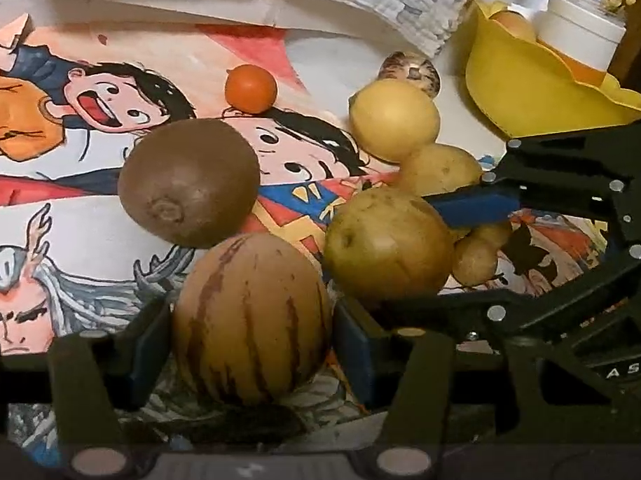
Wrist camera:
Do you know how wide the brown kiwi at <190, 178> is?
Roughly 0.055 m.
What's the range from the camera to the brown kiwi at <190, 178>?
Roughly 0.197 m.
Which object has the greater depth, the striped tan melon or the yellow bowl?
The yellow bowl.
